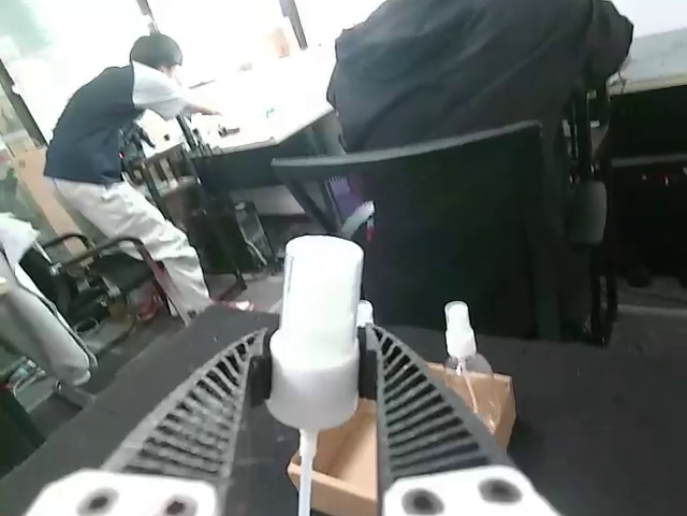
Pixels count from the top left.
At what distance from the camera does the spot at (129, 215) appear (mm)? 1763 millimeters
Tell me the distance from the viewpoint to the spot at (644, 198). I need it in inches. 53.1 inches
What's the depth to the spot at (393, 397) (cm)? 10.2 centimeters
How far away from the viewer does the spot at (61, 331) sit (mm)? 1668 millimeters
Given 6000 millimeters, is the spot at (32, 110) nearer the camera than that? yes
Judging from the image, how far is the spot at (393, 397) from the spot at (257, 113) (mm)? 2279 millimeters
